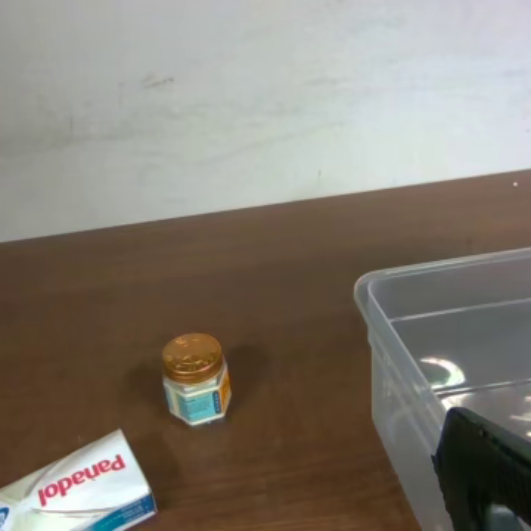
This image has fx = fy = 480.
I need to move sideways to line up with the box at pixel (528, 334), and the move is 19.9cm to the right.
To be in line with the jar at pixel (198, 391), the fingertips should slide 0.7cm to the left.
To be level with the box at pixel (528, 334), the gripper must still advance 17.7cm.
